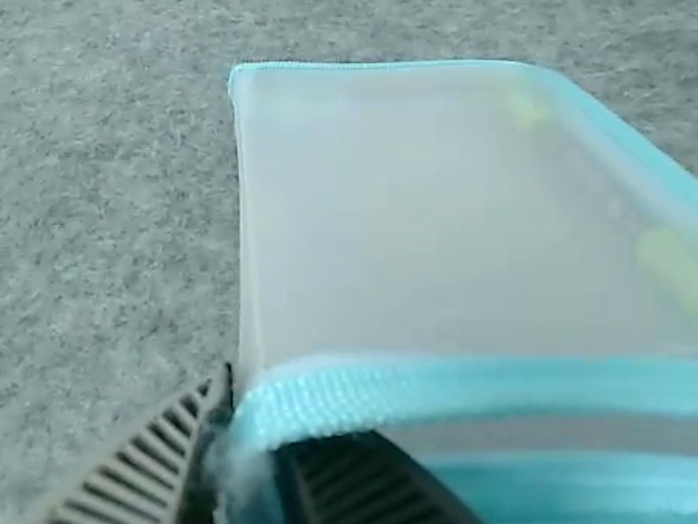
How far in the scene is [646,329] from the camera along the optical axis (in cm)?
18.2

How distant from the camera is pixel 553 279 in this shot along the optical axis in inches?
7.57

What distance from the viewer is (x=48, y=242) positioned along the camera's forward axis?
0.263 metres

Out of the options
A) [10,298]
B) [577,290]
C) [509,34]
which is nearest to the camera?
[577,290]

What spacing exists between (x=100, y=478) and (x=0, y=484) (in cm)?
13.6

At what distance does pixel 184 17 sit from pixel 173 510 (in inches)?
12.11

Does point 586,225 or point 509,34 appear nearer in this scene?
point 586,225

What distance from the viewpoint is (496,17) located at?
0.327 metres

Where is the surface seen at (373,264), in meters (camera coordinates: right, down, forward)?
(0.007, 0.001, 0.193)

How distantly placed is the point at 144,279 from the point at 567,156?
0.499 ft

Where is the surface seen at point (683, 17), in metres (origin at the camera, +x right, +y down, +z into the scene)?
(0.146, -0.107, 0.315)

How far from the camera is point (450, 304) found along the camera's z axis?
18.4 cm

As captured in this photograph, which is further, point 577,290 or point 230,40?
point 230,40

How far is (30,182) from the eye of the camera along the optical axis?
0.284 metres

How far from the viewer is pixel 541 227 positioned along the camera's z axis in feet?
0.678

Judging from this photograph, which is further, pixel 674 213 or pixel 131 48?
pixel 131 48

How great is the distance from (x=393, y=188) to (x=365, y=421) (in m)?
0.121

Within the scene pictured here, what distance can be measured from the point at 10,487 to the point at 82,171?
13.4cm

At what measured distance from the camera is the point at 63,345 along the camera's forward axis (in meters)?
0.233

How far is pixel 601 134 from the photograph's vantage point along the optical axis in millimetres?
248

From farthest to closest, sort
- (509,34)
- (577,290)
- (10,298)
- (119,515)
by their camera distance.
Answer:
(509,34), (10,298), (577,290), (119,515)

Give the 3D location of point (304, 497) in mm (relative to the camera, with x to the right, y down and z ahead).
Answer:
(-6, 33, 96)

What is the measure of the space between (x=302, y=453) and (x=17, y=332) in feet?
0.567
